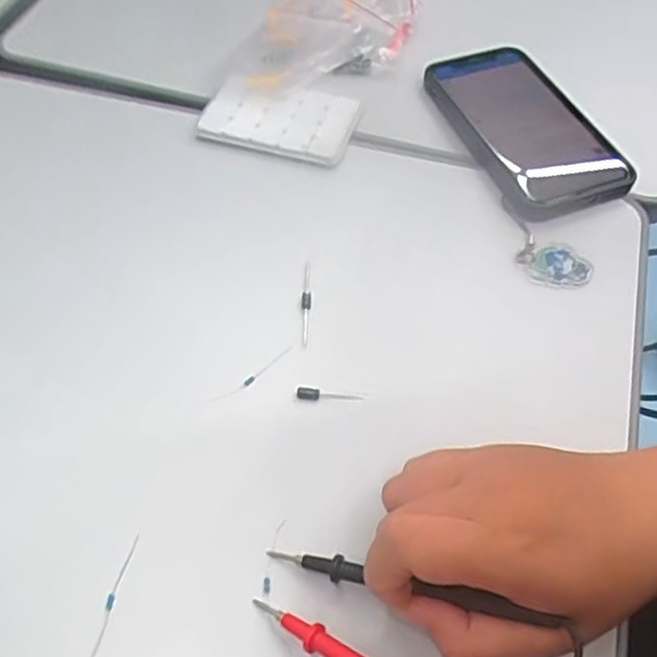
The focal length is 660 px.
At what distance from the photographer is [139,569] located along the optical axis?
0.948 ft

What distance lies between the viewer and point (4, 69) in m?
0.474

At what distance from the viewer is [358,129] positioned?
0.432 meters

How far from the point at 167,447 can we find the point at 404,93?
28.7 cm

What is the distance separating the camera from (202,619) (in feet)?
0.915

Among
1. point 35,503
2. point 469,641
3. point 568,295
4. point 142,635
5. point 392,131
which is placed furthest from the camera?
point 392,131

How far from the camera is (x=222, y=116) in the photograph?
0.432 m

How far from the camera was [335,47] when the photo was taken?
18.45 inches

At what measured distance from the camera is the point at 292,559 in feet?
0.943

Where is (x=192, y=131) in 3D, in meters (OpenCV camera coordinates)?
(-0.088, -0.128, 0.431)

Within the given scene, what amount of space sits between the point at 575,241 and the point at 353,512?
20.0cm

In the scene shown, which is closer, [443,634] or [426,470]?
[443,634]

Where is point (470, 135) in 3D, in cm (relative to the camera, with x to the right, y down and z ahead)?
(9.1, -12.3, 42.3)

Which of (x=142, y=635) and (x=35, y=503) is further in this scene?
(x=35, y=503)

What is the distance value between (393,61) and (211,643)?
0.383 m

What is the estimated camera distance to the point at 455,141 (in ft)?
1.406

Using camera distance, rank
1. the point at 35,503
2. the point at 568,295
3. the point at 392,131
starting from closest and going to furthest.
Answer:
the point at 35,503, the point at 568,295, the point at 392,131

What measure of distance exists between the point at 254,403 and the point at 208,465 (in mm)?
38

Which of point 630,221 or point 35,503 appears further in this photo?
point 630,221

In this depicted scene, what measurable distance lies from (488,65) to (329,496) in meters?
0.316

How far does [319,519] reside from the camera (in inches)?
11.73

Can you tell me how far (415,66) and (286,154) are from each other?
12.5 cm

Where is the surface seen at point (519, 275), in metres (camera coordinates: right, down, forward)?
(0.108, -0.030, 0.375)
